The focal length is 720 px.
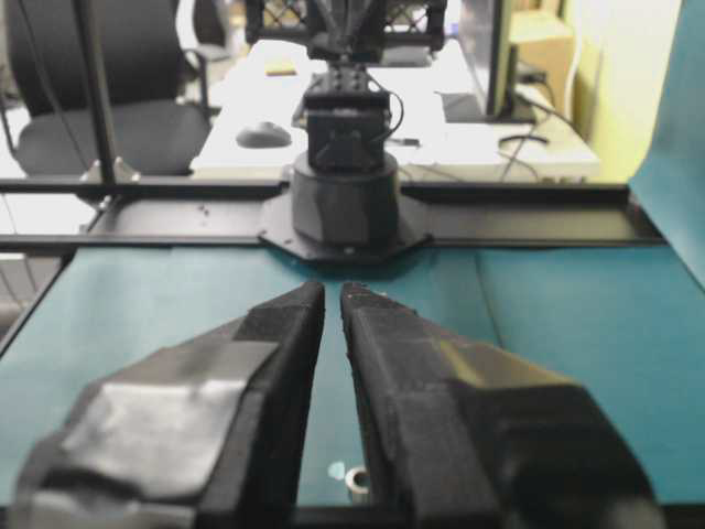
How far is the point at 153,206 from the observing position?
36.89 inches

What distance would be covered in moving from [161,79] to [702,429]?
5.437 feet

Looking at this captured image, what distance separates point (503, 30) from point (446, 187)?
0.342 meters

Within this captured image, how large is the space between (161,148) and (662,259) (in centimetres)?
119.0

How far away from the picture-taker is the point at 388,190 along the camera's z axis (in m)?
0.771

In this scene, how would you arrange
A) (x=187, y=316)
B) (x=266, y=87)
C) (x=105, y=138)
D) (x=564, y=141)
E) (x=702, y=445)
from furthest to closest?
1. (x=266, y=87)
2. (x=564, y=141)
3. (x=105, y=138)
4. (x=187, y=316)
5. (x=702, y=445)

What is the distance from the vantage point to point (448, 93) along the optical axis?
1.477 m

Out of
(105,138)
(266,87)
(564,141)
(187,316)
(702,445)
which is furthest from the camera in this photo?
(266,87)

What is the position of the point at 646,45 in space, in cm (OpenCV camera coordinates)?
(71.5, -55.1, 171.6)

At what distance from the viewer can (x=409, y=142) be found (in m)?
1.196

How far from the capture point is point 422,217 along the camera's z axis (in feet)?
2.890

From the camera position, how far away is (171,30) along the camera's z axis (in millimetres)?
1844

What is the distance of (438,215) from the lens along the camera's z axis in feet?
3.044

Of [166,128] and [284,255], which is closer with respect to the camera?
[284,255]

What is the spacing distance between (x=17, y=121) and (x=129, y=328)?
1.493 metres

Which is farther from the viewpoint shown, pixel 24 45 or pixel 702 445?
pixel 24 45

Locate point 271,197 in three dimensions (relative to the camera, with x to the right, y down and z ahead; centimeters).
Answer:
(-10.3, -10.4, 96.7)

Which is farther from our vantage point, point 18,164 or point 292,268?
point 18,164

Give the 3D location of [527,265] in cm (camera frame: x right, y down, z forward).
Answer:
(20.5, -1.2, 82.0)

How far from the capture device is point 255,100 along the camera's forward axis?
1425 millimetres

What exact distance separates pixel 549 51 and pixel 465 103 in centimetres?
78.1

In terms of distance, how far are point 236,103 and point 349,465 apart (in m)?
1.036

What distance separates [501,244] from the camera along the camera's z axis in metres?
0.859
